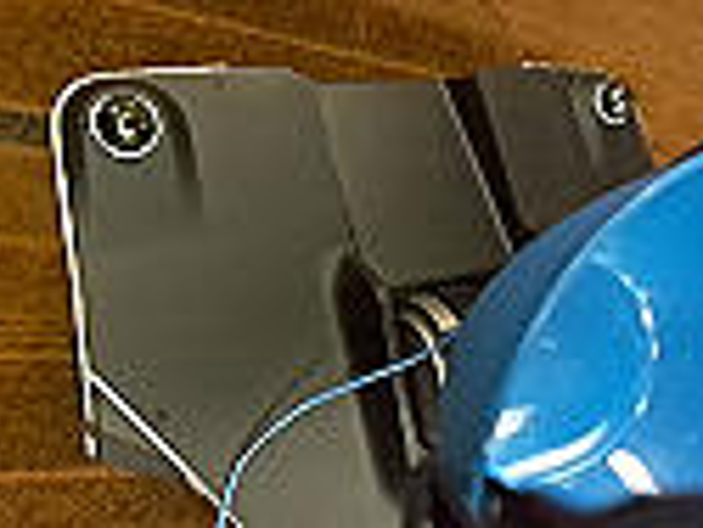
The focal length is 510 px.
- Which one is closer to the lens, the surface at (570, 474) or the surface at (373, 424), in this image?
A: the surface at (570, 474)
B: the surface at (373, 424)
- A
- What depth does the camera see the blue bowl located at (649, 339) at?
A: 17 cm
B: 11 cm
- A
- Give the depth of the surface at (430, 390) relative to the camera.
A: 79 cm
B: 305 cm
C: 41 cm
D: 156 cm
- C
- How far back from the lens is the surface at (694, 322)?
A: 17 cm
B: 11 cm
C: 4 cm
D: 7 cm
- A
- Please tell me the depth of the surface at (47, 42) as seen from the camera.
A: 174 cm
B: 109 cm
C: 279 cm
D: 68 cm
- D
